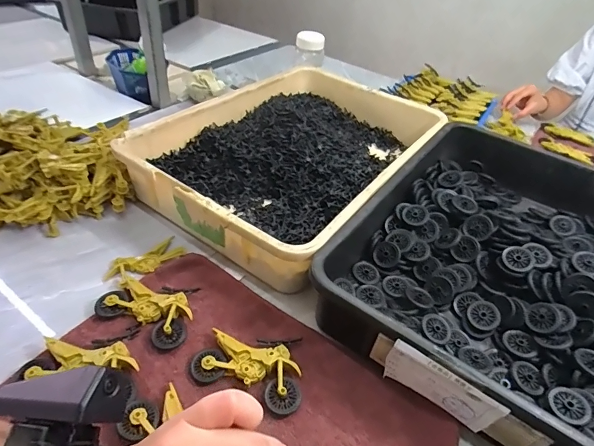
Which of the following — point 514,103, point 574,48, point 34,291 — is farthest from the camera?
point 574,48

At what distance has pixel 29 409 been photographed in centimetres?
20.8

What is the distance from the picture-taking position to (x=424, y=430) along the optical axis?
1.233ft

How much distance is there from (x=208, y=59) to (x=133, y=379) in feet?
3.139

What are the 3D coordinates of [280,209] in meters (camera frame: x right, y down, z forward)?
(-0.027, -0.021, 0.606)

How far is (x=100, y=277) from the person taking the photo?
0.490 metres

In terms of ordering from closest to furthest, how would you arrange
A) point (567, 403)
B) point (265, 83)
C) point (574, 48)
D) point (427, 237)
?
point (567, 403) < point (427, 237) < point (265, 83) < point (574, 48)

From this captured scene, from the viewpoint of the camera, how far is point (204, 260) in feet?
1.712

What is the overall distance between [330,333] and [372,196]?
7.58 inches

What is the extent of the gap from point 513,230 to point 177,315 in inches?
17.79

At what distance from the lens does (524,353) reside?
0.443 metres

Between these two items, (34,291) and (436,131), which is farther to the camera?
(436,131)

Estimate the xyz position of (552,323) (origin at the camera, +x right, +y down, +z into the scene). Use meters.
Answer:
(0.298, 0.117, 0.446)

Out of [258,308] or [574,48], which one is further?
[574,48]

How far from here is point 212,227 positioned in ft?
1.708

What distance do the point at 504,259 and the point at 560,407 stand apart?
0.174 meters

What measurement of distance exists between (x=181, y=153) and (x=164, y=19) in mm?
860

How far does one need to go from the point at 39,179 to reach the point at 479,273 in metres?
0.632

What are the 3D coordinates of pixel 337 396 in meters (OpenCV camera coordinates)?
(0.042, 0.183, 0.403)

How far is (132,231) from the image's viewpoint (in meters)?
0.559

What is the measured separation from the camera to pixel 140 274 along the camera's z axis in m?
0.497

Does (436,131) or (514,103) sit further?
(514,103)

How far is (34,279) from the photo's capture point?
0.484 meters
